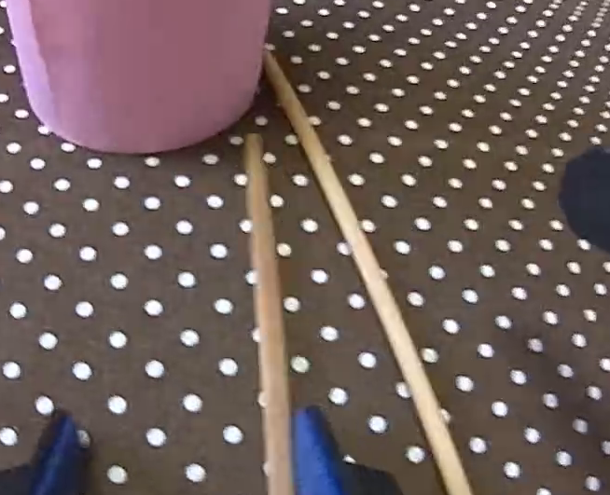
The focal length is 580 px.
Input: I need to know which is nearer the camera, the longer chopstick at (375,270) or pixel (310,91).
Output: the longer chopstick at (375,270)
Input: I need to know which is nearer the camera, pixel (494,86) or pixel (35,74).
Output: pixel (35,74)
Input: I need to know which is nearer the camera, pixel (335,456) or pixel (435,162).
Output: pixel (335,456)
